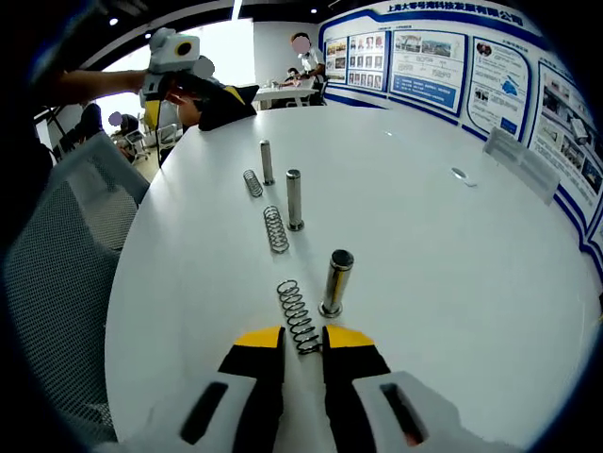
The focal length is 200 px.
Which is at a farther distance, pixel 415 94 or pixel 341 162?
pixel 415 94

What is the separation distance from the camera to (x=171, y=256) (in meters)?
0.164

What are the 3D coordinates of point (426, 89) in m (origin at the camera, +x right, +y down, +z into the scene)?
(1.438, -1.709, 1.552)

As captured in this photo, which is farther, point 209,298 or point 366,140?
point 366,140

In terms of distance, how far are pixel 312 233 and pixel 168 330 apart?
15.3 cm

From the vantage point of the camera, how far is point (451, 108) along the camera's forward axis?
137.0cm

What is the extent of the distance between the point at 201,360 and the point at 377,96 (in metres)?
3.386

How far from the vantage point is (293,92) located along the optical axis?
69.39 inches

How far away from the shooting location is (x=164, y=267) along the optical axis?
0.505 ft

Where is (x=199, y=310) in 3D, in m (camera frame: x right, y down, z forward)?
(-0.080, 0.058, 0.127)

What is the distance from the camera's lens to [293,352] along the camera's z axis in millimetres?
110

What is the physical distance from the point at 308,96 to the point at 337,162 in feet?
7.675

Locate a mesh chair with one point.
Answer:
(57,282)

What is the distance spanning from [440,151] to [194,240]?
1.880ft

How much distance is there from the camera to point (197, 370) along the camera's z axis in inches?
3.71

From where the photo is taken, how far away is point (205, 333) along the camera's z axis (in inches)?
4.52

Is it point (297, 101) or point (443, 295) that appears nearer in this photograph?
point (443, 295)

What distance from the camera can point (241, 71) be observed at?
3043 millimetres
